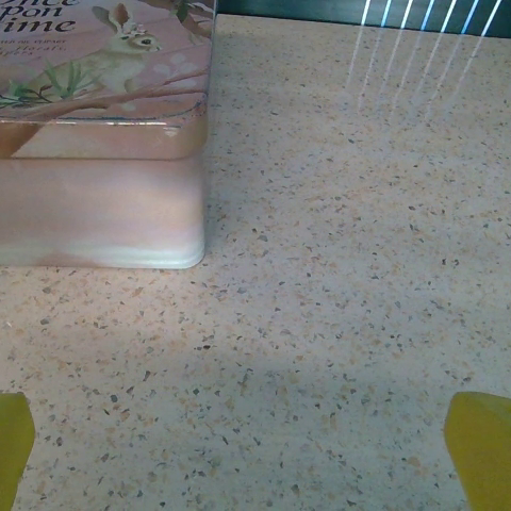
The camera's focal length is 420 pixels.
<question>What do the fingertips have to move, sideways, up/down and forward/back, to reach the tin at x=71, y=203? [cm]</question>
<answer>left: 6.8 cm, up: 1.7 cm, forward: 9.6 cm</answer>
